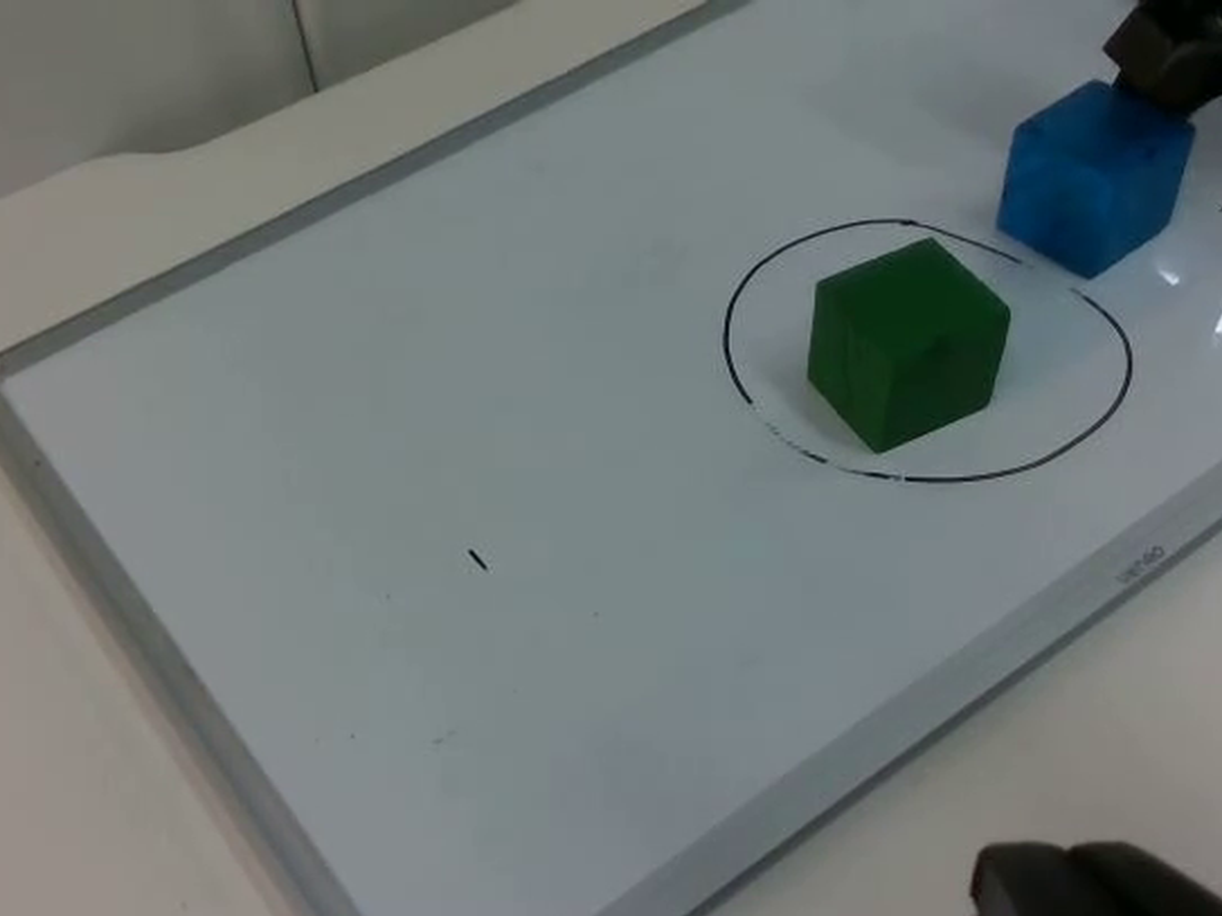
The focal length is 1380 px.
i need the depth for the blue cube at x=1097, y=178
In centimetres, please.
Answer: 53.8 centimetres.
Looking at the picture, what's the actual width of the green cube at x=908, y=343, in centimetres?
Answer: It measures about 7.4 centimetres.
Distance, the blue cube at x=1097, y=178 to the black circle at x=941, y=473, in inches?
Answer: Around 5.4 inches.
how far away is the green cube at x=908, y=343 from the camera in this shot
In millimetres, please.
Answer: 482 millimetres or so.
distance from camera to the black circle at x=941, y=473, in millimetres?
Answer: Close to 507 millimetres.
